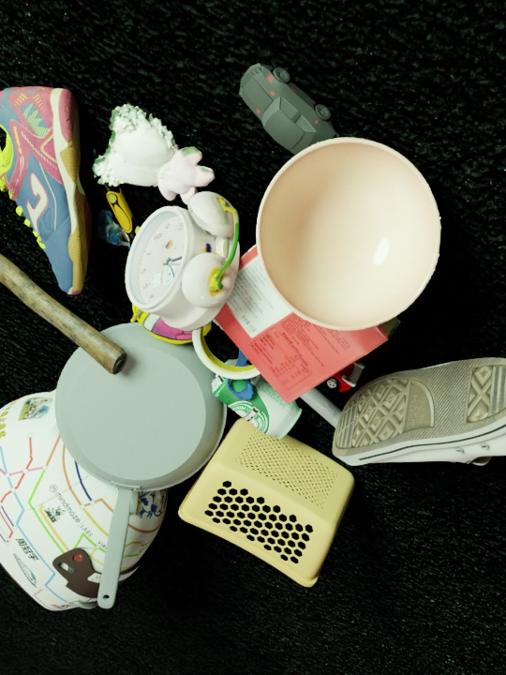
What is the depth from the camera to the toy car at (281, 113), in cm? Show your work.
Opposite edges: (251, 65), (331, 138)
Actual size across the view ~ 8.8 cm
Size in the image = sqrt((331 - 251)**2 + (138 - 65)**2) = 108 px
Focal length ~ 860 px
Distance from the camera = focal length * actual size / size in the image = 860 * 8.8 / 108 = 70.1 cm
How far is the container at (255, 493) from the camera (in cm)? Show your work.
Opposite edges: (204, 469), (334, 540)
Actual size across the view ~ 18.1 cm
Size in the image = sqrt((334 - 204)**2 + (540 - 469)**2) = 148 px
Distance from the camera = focal length * actual size / size in the image = 860 * 18.1 / 148 = 105.2 cm
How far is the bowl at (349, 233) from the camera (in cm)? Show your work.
Opposite edges: (349, 137), (349, 330)
Actual size across the view ~ 16.1 cm
Size in the image = 330 - 137 = 193 px
Distance from the camera = focal length * actual size / size in the image = 860 * 16.1 / 193 = 71.7 cm
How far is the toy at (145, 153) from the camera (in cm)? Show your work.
Opposite edges: (109, 141), (214, 178)
Actual size across the view ~ 10.4 cm
Size in the image = sqrt((214 - 109)**2 + (178 - 141)**2) = 111 px
Distance from the camera = focal length * actual size / size in the image = 860 * 10.4 / 111 = 80.6 cm
